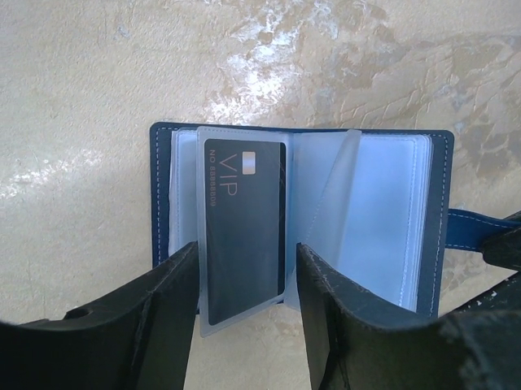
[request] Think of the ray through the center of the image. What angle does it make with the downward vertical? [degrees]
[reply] 15
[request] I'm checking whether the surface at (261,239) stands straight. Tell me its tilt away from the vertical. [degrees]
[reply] 61
